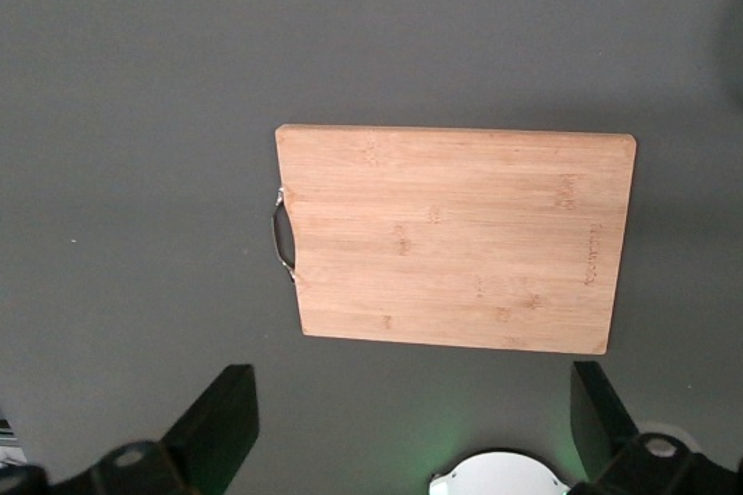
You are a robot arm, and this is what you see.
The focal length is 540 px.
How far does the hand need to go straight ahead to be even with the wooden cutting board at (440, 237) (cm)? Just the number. 36.7
